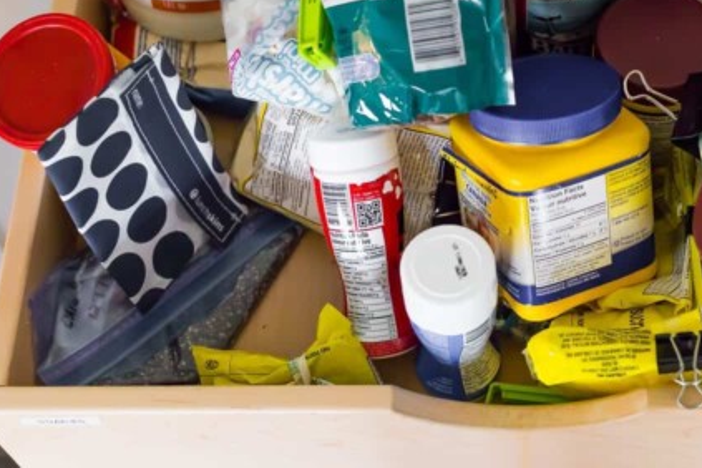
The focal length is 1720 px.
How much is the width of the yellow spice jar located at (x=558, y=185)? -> 10.4 centimetres.
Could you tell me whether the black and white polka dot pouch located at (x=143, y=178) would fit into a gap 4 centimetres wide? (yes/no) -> No.
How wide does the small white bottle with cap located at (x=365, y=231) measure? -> 4.3 centimetres.
